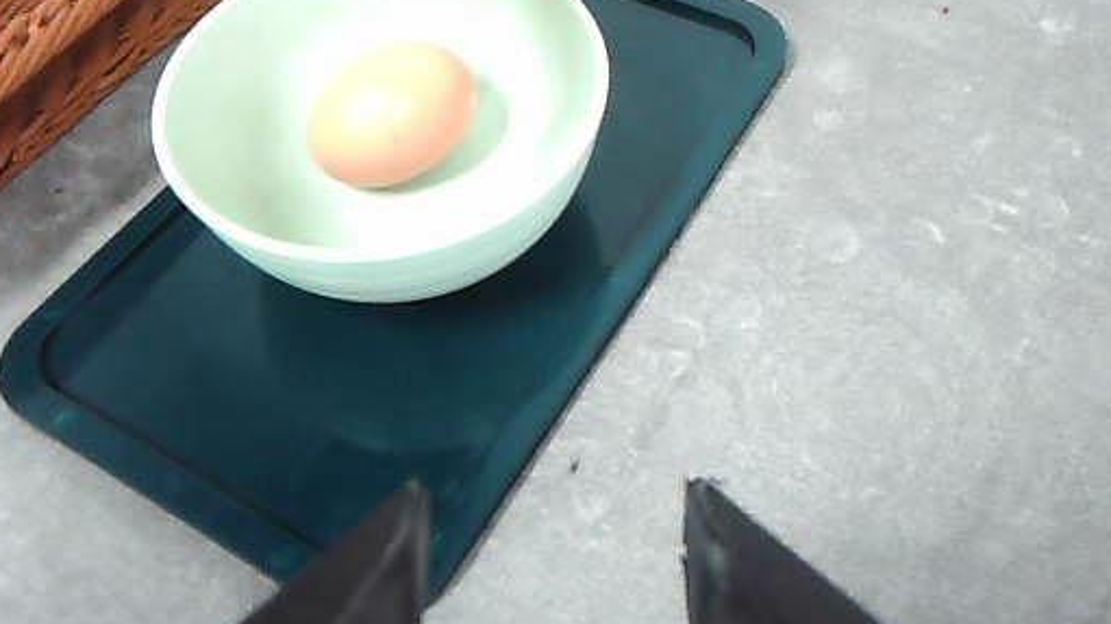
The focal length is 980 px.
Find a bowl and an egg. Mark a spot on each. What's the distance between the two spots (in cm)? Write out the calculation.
Bowl: pixel (244, 75), depth ~ 31.2 cm
Egg: pixel (394, 109), depth ~ 32.0 cm
Offset in the image plane ~ 4.7 cm
Depth offset = 32.0 - 31.2 = 0.8 cm
Total distance = sqrt(offset in the image plane**2 + depth offset**2) = sqrt(4.7**2 + 0.8**2) = 4.8 cm
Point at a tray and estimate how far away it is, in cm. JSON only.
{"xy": [264, 407], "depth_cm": 29.7}
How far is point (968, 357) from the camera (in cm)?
30.0
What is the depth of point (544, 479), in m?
0.284
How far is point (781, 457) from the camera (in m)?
0.285
